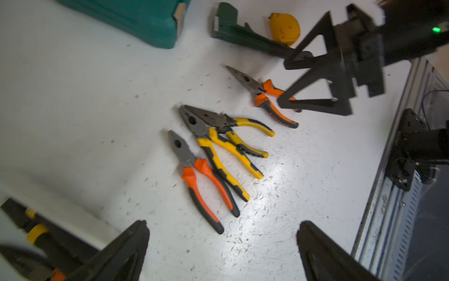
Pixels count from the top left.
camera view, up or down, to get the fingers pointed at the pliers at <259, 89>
Up
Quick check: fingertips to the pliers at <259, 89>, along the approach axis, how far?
0.225 metres
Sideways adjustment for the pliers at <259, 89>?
Right 0.065 metres
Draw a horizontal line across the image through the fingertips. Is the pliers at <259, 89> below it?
No
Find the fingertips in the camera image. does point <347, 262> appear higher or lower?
Lower
